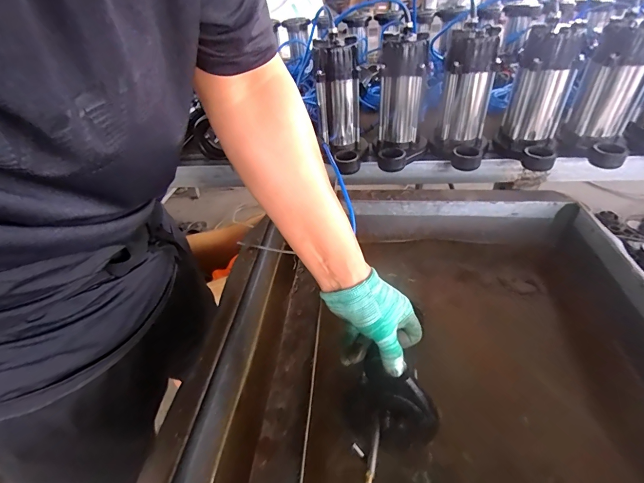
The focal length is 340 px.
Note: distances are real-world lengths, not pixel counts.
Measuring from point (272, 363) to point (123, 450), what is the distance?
240 mm

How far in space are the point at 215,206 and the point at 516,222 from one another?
1709 millimetres

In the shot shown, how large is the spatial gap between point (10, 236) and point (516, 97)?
2.681 feet

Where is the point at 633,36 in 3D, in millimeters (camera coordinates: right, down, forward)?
(549, -362, 606)

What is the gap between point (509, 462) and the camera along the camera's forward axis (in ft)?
1.504

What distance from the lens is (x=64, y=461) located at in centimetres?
40.9

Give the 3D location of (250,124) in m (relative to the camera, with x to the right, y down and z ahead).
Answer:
(-0.074, -0.121, 0.355)

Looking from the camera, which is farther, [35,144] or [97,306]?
[97,306]

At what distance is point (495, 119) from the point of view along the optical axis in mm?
926

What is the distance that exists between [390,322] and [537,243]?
0.398 meters

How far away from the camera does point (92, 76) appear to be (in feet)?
0.643

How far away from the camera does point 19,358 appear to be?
33.8cm

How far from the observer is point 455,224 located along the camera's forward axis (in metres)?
0.678

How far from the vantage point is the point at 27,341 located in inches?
13.42

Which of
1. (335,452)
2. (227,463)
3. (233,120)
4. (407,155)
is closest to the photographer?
(233,120)

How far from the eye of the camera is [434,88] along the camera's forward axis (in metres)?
0.966

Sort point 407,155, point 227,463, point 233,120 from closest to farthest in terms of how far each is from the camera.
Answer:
point 233,120 → point 227,463 → point 407,155

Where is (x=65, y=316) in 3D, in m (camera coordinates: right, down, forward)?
(-0.268, 0.078, 0.359)

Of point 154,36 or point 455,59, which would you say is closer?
point 154,36

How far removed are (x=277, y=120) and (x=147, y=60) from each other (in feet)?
0.488

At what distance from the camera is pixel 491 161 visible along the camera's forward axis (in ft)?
2.388

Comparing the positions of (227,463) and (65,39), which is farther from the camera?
(227,463)

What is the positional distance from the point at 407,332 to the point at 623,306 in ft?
1.095
